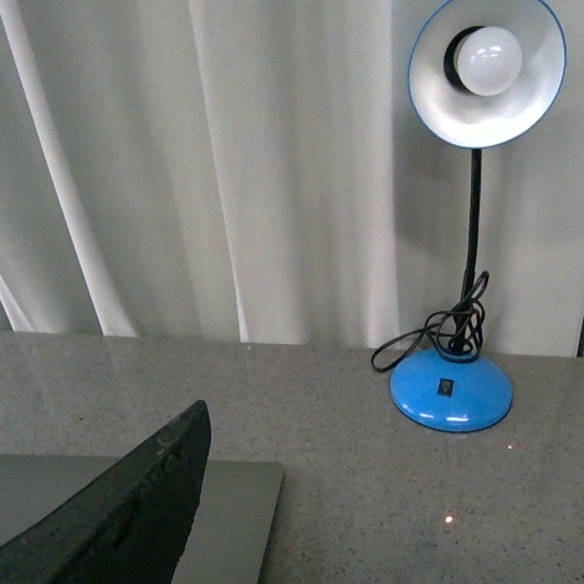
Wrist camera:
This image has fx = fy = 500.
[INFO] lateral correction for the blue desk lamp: right: 8.1 centimeters
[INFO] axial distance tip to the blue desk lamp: 31.9 centimeters
